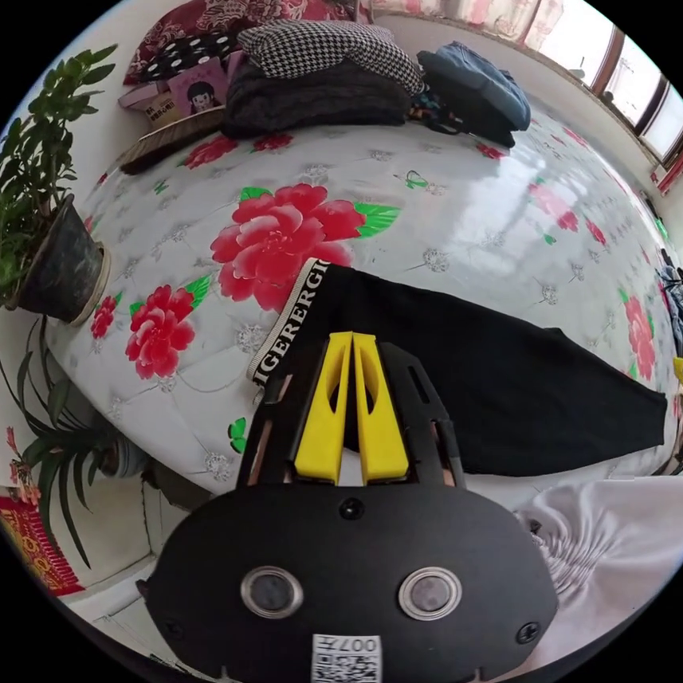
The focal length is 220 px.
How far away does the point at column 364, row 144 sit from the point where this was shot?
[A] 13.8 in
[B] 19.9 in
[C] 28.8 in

[A] 13.8 in

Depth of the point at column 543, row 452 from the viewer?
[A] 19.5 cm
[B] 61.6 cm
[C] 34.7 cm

[A] 19.5 cm

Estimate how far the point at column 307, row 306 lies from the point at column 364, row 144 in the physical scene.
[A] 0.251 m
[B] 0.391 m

[B] 0.391 m

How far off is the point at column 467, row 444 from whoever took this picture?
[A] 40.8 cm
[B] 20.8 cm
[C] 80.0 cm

[B] 20.8 cm

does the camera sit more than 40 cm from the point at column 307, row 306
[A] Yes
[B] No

[B] No

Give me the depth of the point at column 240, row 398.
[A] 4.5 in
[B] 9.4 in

[B] 9.4 in

